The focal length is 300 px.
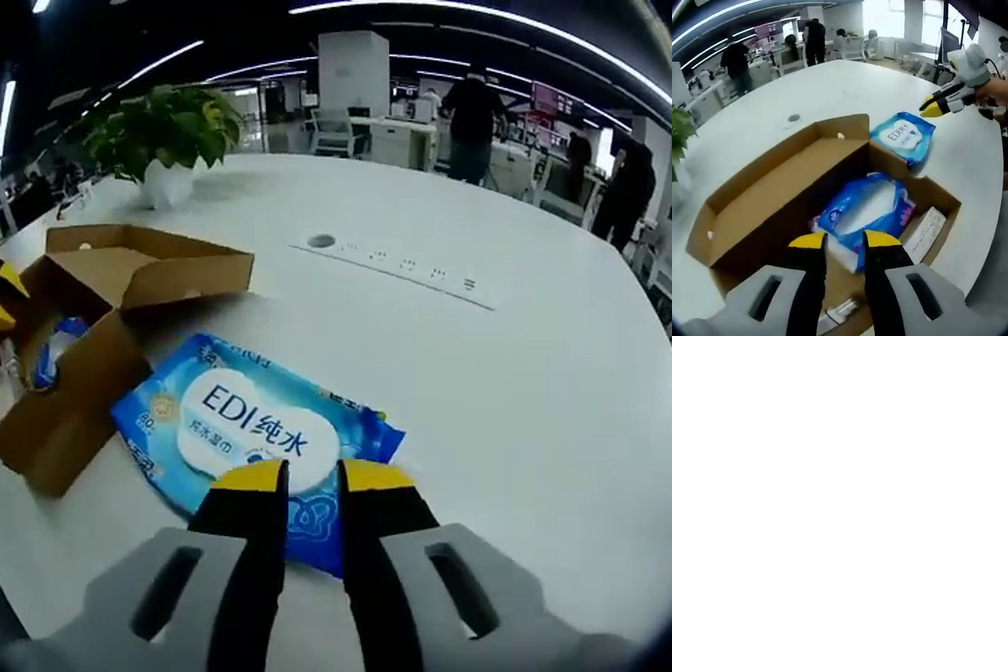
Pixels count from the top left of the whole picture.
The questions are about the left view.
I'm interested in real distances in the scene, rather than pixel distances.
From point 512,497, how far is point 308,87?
616.6 centimetres

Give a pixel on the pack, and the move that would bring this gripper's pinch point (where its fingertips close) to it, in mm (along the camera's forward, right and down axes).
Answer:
(262, 436), offset (38, -44, 8)

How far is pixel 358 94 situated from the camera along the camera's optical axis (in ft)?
12.779

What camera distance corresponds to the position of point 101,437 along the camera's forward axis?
0.175m

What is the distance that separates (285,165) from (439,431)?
0.868 metres

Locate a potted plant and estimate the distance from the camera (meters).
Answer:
(165, 134), 0.424 meters

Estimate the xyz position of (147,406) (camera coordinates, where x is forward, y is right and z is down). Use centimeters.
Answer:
(16.6, -12.6, 4.9)

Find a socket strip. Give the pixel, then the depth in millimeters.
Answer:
(410,266), 370 millimeters

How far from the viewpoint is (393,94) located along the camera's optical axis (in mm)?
3941

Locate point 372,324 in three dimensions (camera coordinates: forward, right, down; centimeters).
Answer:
(29.1, 3.7, -1.2)

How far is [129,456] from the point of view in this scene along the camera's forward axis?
17.7cm

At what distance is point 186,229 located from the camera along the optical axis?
46.0 cm

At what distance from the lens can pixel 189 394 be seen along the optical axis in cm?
18.2

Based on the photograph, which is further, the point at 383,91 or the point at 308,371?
the point at 383,91

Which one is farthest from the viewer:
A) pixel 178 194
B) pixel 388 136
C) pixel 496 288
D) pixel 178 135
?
pixel 388 136

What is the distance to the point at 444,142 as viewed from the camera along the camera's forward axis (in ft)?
7.120

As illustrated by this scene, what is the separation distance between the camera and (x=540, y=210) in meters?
0.643

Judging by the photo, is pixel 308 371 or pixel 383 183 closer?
pixel 308 371

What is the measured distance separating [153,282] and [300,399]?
13.5cm

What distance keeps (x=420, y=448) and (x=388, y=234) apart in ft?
1.101
